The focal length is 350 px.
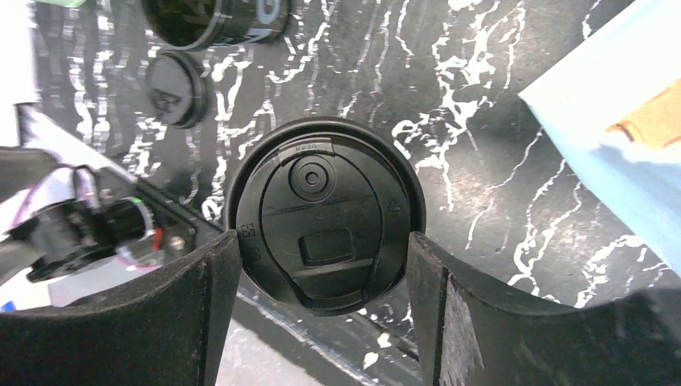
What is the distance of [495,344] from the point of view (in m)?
0.066

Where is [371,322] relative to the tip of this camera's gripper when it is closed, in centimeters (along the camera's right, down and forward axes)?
(4.2, 12.5, 24.5)

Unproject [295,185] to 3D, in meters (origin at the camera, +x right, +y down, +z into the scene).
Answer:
(-0.018, -0.004, 0.139)

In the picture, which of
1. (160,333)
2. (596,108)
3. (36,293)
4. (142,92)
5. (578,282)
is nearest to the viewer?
(160,333)

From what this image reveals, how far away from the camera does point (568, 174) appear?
0.268m

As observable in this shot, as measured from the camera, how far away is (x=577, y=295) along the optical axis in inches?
11.44

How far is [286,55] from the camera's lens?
0.342 m

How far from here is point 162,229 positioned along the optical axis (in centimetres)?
49.3

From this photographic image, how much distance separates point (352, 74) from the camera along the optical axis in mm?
319

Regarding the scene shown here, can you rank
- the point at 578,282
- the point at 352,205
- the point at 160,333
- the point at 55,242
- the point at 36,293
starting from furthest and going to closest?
the point at 36,293 > the point at 55,242 > the point at 578,282 > the point at 352,205 > the point at 160,333

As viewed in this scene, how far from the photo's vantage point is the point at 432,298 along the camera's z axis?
10.7cm

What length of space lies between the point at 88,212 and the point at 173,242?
0.371 feet

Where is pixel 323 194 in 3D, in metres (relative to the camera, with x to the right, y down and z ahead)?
(-0.007, -0.001, 0.139)

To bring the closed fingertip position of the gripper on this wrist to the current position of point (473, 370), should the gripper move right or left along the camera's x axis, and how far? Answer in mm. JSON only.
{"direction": "right", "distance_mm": 37}

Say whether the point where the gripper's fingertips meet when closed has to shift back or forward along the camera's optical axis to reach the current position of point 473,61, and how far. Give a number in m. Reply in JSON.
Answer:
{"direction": "forward", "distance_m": 0.124}

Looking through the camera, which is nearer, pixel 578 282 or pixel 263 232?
pixel 263 232

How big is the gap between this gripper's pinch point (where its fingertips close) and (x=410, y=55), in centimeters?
20.9

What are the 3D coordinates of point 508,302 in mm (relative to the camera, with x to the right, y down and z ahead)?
(35, 22, 72)

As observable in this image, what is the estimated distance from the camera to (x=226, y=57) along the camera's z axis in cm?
37.3

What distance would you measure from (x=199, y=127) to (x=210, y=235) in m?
0.143

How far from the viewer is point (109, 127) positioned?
49.1 centimetres

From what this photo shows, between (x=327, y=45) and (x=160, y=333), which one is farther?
(x=327, y=45)

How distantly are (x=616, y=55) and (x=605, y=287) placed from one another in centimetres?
17.8

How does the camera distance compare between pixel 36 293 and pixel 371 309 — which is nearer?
pixel 371 309

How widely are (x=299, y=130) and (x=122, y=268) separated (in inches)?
22.79

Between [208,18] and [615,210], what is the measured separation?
37.0 cm

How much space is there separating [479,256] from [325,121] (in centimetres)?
23.5
